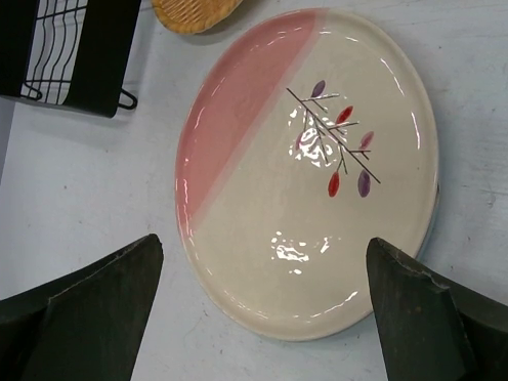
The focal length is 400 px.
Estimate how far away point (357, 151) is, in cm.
22.9
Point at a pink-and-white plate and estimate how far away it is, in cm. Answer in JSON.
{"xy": [300, 166], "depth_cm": 25.5}
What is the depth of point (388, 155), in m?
0.217
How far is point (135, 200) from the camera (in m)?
0.407
